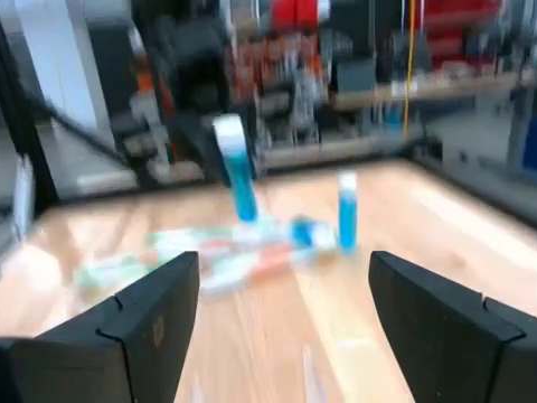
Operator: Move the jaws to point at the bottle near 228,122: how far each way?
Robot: In the wrist camera view, aligning the jaws with the bottle near 228,122 takes a move of 2.7 cm left and 1.4 cm up.
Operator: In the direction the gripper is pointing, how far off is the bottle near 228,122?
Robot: The approach-axis offset between the TCP and the bottle near 228,122 is 20.1 cm.
